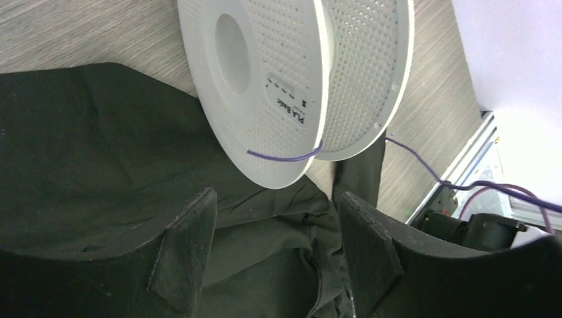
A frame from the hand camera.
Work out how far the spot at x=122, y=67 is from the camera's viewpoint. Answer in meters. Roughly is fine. It's about 0.25 meters away.
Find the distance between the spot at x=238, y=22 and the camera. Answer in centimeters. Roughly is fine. Roughly 18 centimeters from the viewpoint.
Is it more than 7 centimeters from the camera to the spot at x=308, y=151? Yes
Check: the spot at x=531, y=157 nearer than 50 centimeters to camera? No
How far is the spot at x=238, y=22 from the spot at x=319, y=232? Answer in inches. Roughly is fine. Approximately 10 inches.
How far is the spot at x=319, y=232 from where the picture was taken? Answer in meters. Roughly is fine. About 0.36 meters from the camera.
